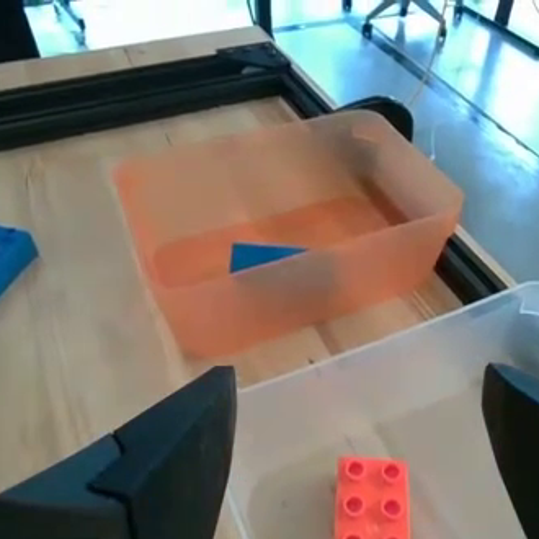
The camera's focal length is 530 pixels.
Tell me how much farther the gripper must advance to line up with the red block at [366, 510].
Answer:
8.4 centimetres.
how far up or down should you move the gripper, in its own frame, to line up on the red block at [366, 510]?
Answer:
Down: 11.0 centimetres.
